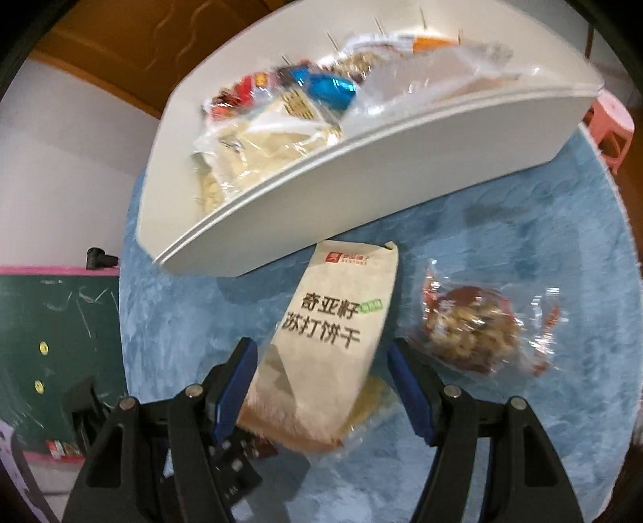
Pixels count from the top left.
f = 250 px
I'm wondering how far the point at (146,153) is from the point at (437,126). Report lengths in centimeters. Leave out the unit.
132.6

Where along the depth axis is the point at (352,262), counting from the camera? Report lengths in centimeters. Leave out the unit.
14.1

How far back from the lens is the point at (412,190)? Report lengths in centimeters. Leave out the unit.
12.0

What's the camera's distance to the point at (238,358)? Report lengths in centimeters. Leave out the unit.
9.7

From the point at (238,358), how far is the point at (352,262)? Report lengths in centimeters. Leave out the unit.
8.1

Tell me which of the point at (437,126) and the point at (373,343) sits nearer to the lens.
point at (437,126)

